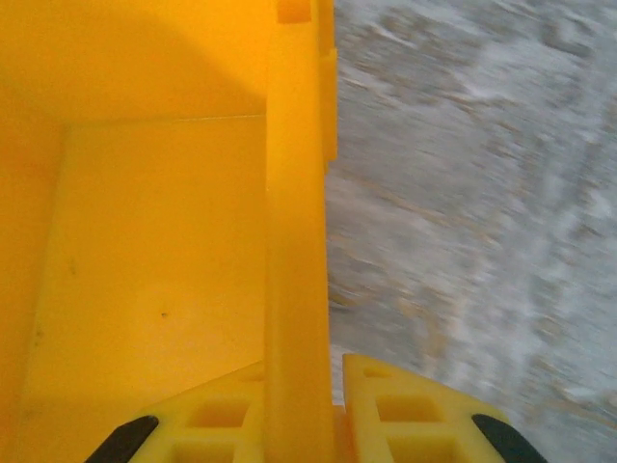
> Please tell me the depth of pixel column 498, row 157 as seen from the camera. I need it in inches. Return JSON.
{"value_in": 6.6}
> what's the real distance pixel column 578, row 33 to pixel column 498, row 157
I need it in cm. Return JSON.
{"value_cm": 7.2}
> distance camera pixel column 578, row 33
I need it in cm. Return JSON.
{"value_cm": 17.4}
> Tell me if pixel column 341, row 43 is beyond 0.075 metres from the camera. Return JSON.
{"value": true}
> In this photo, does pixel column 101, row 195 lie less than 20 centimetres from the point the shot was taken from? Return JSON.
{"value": true}
